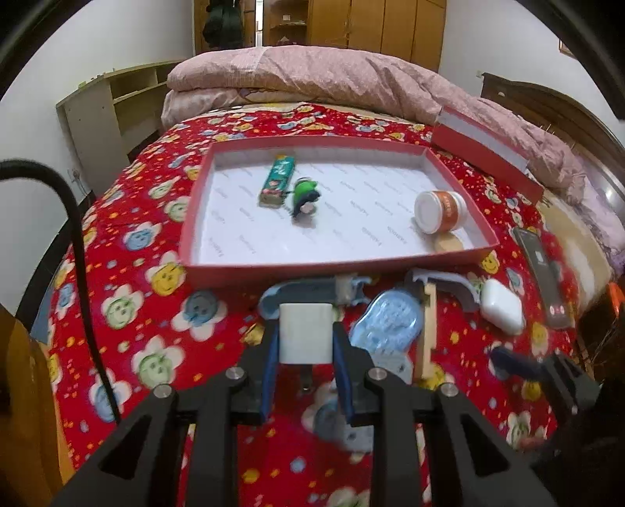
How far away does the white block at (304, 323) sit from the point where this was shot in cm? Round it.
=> 11 cm
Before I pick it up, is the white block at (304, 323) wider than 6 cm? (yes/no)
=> no
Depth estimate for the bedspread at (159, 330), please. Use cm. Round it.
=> 15 cm
